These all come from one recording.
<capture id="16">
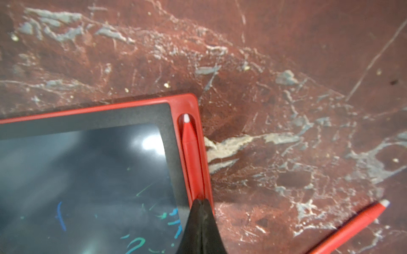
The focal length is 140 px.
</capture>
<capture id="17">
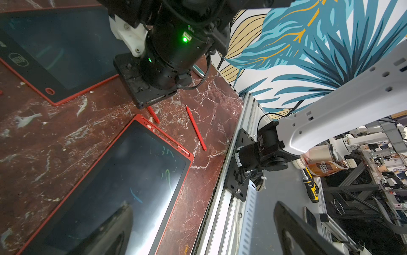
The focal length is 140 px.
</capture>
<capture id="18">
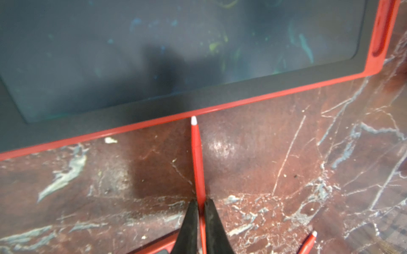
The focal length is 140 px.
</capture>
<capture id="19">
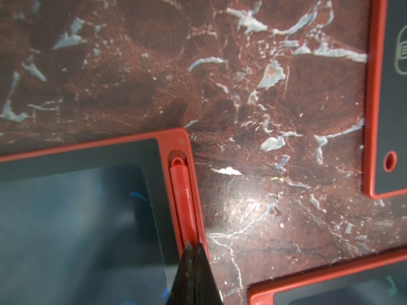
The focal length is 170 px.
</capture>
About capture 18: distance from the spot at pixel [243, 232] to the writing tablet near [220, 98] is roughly 11 centimetres
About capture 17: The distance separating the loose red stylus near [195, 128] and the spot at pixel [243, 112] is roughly 25 centimetres.
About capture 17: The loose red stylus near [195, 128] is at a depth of 36 centimetres.
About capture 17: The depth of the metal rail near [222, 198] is 33 centimetres.
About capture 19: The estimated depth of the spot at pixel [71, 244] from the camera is 9 centimetres.
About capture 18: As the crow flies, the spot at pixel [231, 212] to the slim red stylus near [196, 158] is 5 centimetres.
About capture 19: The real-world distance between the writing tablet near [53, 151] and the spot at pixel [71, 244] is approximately 5 centimetres.
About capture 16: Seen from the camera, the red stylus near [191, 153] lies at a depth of 9 centimetres.
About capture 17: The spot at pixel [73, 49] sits 25 centimetres from the camera.
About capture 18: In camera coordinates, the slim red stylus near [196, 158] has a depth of 8 centimetres.
